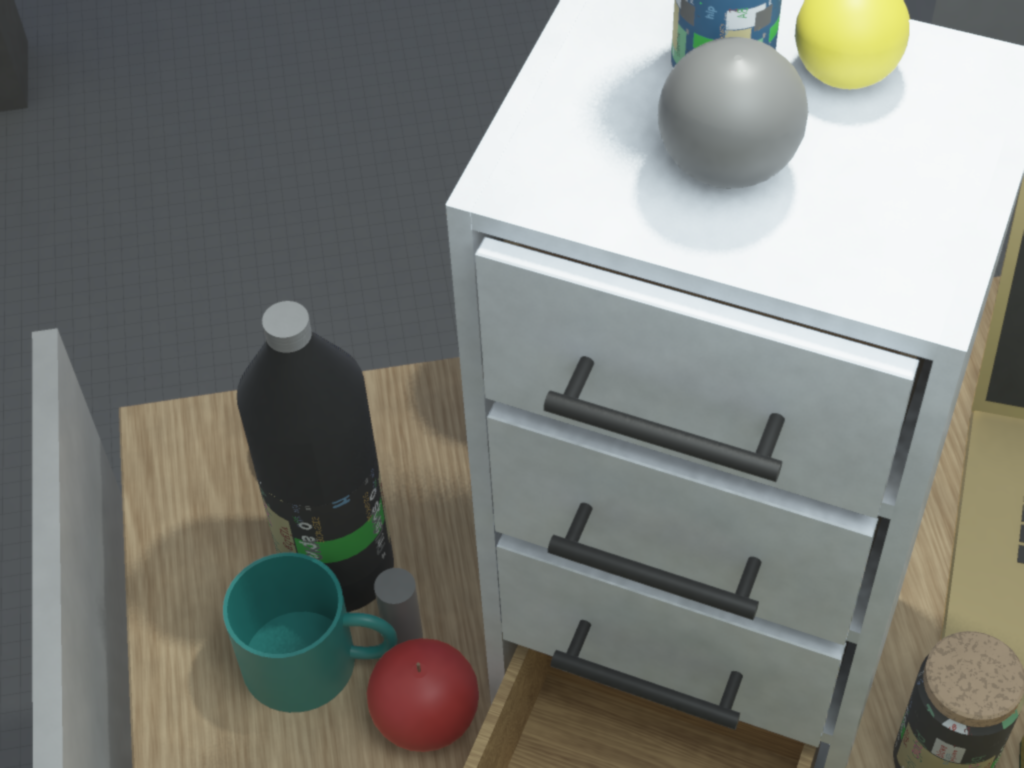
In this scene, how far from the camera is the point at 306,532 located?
126.4cm

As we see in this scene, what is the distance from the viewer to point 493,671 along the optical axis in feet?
4.084

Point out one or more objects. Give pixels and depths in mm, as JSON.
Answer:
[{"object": "jar", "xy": [961, 704], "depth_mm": 1146}, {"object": "cylinder", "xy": [399, 603], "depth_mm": 1273}]

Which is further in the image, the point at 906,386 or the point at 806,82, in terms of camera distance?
the point at 806,82

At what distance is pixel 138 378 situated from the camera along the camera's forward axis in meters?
2.554

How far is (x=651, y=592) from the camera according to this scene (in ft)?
3.453

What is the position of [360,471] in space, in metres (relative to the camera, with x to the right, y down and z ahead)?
(-0.106, 0.061, 1.233)

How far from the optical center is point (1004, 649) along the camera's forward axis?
116.9cm

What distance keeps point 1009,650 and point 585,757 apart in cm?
30.8

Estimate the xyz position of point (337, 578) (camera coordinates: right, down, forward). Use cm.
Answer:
(-13.1, 14.6, 131.7)

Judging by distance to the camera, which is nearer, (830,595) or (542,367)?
(542,367)

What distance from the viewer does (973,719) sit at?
1143mm

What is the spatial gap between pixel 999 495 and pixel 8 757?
1.358 metres

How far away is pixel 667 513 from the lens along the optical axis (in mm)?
972

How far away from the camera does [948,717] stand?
115.5 centimetres

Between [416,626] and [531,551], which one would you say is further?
[416,626]

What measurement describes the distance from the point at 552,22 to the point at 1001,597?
64.4cm

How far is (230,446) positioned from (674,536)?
0.571 meters
